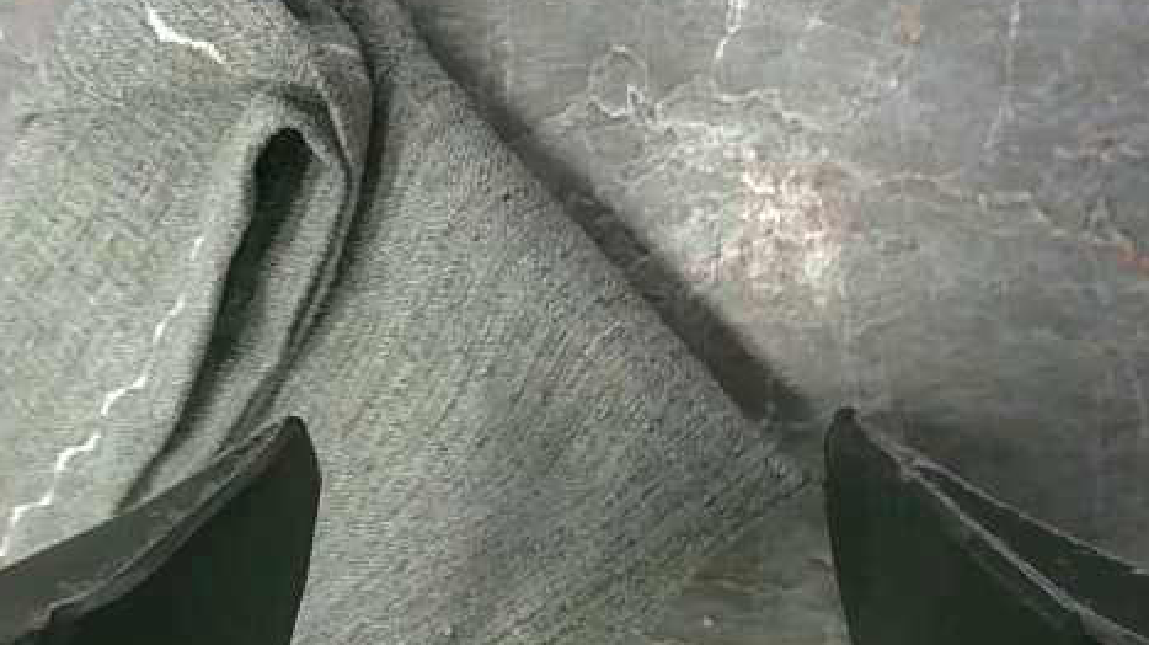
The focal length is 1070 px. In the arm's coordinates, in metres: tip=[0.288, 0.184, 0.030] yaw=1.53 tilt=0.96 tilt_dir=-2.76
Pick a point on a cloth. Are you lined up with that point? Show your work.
Cloth: pixel (269, 247)
Where the gripper would land if lowered straight down: (612, 431)
Gap right in the image ≈ -0.066 m
Gap up in the image ≈ 0.028 m
Image right, in the arm's axes = (cos(yaw), sin(yaw)) = (cos(1.53), sin(1.53)) = (0.041, 0.999)
Image up, in the arm's axes = (-sin(yaw), cos(yaw)) = (-0.999, 0.041)
Move = gap right × image right + gap up × image up = -0.066 × (0.041, 0.999) + 0.028 × (-0.999, 0.041) = (-0.031, -0.065) m
Goal = tip + move = (0.288, 0.184) + (-0.031, -0.065) = (0.257, 0.119) m
Distance to move = √((-0.031)² + (-0.065)²) = 0.072 m
Lined up (within 0.02 m)? 0.072 ≥ 0.02, so no
